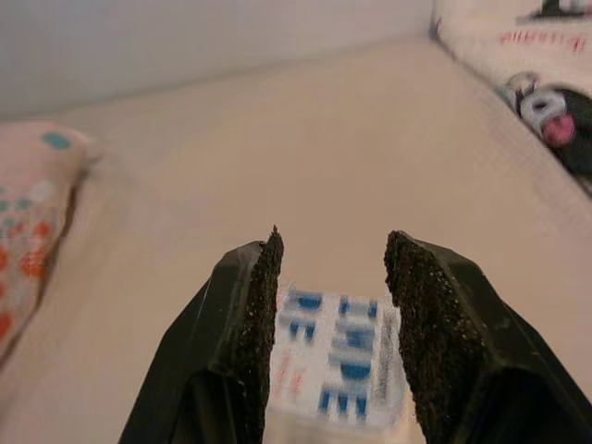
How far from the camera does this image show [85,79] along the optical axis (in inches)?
34.31

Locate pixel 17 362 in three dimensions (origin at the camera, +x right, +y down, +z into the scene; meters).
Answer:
(-0.316, 0.162, 0.425)

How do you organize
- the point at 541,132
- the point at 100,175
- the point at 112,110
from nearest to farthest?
the point at 541,132 < the point at 100,175 < the point at 112,110

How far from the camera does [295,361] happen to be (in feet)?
1.160

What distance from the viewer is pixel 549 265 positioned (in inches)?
15.68

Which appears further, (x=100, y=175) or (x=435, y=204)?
(x=100, y=175)

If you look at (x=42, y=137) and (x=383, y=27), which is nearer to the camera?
(x=42, y=137)

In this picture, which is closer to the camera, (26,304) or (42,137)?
(26,304)

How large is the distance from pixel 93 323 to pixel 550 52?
0.823 m

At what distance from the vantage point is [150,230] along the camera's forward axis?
54.5 centimetres

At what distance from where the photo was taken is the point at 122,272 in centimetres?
49.6

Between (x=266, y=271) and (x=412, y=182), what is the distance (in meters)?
0.478

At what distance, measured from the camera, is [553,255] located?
0.404 meters

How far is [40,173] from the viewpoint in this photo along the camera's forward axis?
53.5 cm

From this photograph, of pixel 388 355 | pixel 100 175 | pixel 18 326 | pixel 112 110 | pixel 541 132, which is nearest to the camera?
pixel 388 355

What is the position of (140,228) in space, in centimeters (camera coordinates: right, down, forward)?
(-23.0, 1.5, 55.2)

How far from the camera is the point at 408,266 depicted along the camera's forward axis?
94 millimetres

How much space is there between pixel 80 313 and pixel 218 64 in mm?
648

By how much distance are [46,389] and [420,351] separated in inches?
17.83

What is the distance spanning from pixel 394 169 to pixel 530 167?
0.178 m

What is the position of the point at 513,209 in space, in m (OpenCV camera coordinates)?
(0.267, -0.011, 0.460)

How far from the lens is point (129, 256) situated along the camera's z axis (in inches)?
20.26

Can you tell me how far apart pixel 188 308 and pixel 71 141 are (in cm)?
66.7
